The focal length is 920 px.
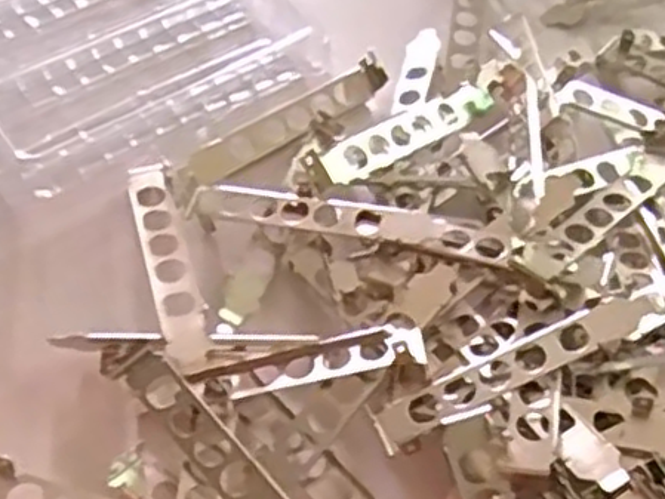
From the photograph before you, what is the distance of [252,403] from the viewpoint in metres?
0.382

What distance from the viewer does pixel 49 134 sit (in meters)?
0.470

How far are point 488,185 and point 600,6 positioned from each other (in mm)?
185

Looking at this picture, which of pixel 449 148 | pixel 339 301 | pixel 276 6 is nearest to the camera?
pixel 339 301

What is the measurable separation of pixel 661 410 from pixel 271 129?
23.1 centimetres

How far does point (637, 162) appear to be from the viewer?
0.438 meters

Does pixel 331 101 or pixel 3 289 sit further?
pixel 331 101

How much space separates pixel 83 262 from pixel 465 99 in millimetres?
213

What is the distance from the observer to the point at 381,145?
1.442ft

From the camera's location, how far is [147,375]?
1.219 feet

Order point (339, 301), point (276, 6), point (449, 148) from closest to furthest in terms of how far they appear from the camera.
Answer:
point (339, 301) < point (449, 148) < point (276, 6)

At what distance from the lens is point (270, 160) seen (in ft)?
1.508

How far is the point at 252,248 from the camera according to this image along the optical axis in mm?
423

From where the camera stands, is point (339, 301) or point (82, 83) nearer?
point (339, 301)

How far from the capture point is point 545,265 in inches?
15.14

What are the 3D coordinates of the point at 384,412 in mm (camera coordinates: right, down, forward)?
(21, 64, 362)

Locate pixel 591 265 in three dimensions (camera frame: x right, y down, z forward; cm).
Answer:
(10.9, 0.7, 38.4)

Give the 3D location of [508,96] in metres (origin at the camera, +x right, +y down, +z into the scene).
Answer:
(0.090, -0.078, 0.470)

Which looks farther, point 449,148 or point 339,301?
point 449,148

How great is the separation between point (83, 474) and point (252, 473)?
0.065m

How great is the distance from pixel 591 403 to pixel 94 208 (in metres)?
0.243

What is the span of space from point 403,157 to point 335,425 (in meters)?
0.143

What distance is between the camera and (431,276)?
394 mm
